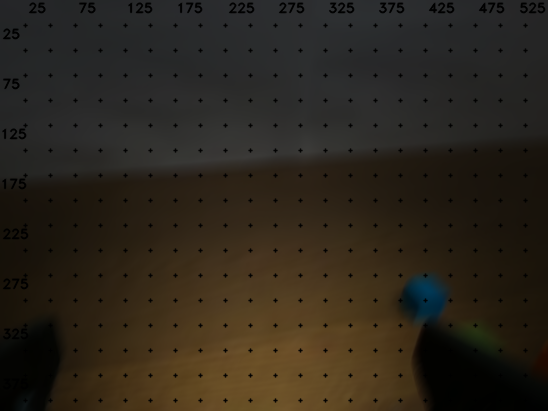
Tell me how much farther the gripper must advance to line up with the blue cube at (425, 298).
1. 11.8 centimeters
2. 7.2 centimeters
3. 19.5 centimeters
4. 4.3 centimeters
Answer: 3
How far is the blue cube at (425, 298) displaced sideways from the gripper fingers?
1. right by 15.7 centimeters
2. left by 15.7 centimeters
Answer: 1
